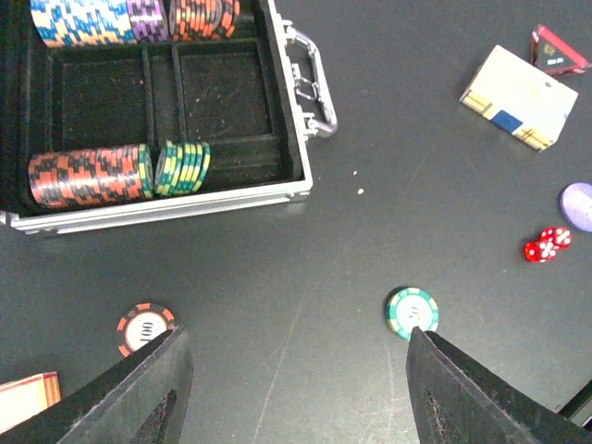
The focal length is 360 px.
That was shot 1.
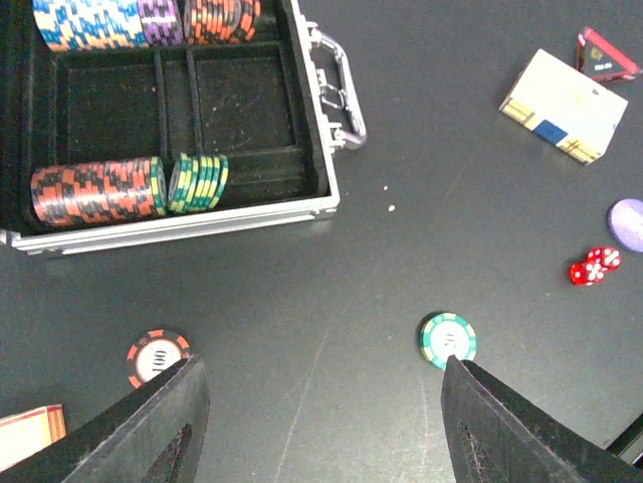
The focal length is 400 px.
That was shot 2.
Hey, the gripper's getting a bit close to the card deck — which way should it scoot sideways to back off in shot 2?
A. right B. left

B

